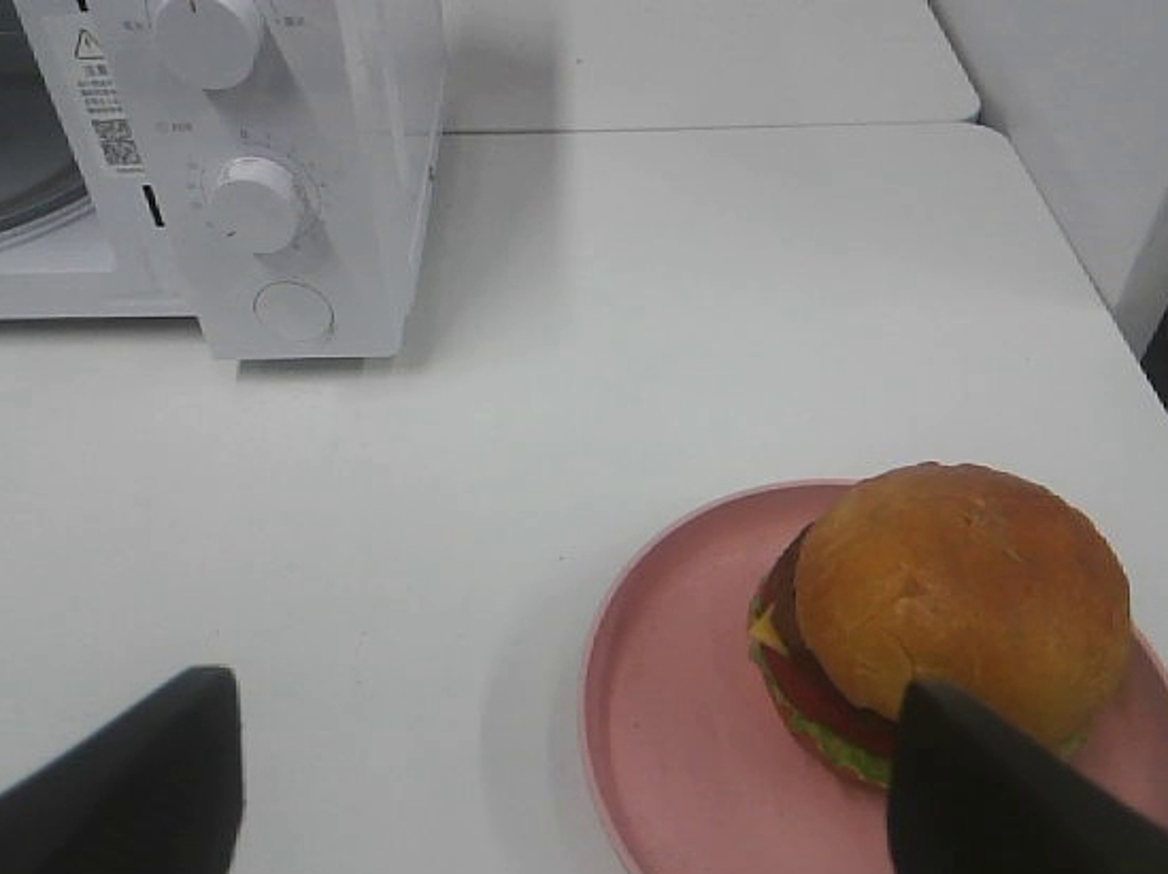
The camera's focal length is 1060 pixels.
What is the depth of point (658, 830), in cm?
35.0
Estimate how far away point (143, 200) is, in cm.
45.5
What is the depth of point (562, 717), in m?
0.390
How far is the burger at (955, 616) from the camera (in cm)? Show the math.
Actual size ≈ 11.9 cm
Opposite edges: (754, 654), (1128, 585)
Size in pixels = √((1128 − 754)² + (654 − 585)²) = 380 px
Distance = focal length × actual size / size in pixels = 1060 × 11.9 / 380 = 33.2 cm
